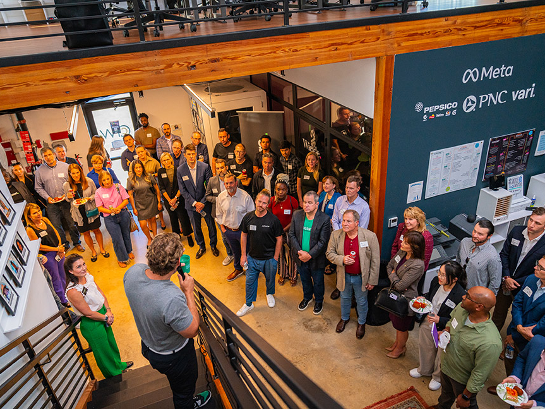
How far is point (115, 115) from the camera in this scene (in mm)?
10102

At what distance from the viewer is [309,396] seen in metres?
1.42

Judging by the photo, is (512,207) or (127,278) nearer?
(127,278)

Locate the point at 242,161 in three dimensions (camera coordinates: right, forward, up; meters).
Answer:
(-0.49, 6.56, 0.71)

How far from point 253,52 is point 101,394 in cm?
365

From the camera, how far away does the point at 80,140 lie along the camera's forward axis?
952 cm

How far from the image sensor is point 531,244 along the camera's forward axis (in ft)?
13.6

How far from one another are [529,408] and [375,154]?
2.97m

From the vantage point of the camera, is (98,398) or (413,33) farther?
(413,33)

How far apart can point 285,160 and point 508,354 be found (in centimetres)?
389

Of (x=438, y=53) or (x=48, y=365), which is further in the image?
(x=438, y=53)

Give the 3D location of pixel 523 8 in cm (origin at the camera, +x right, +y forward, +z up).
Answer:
(303, 477, 236)

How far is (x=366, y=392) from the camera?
161 inches

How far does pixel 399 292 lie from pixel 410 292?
11 cm

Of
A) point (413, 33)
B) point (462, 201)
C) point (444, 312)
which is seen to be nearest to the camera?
point (444, 312)

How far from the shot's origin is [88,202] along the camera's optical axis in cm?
611

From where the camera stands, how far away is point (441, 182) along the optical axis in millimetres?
5329

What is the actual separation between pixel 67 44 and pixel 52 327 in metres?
2.69

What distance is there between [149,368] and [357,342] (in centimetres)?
238

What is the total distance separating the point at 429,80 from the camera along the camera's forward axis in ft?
15.5

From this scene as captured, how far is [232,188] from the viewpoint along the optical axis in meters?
5.38

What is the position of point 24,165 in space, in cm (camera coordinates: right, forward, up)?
(-512, 829, 80)

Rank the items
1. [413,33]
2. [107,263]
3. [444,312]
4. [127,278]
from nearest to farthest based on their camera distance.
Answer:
[127,278] < [444,312] < [413,33] < [107,263]
